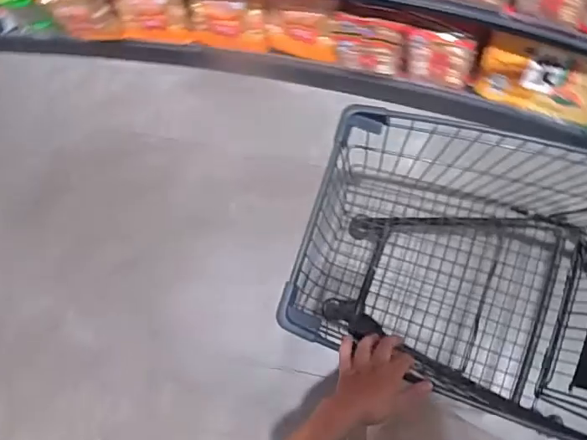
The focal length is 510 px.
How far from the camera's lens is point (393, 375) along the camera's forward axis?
62.0 centimetres

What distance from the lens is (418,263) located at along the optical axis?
0.995m

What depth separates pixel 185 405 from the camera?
1.439 metres

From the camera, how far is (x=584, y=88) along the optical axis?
1187 mm

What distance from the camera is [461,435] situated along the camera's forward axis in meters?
0.611

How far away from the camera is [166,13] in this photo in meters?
1.359

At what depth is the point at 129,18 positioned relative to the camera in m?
1.424

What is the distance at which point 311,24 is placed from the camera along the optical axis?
1300 millimetres
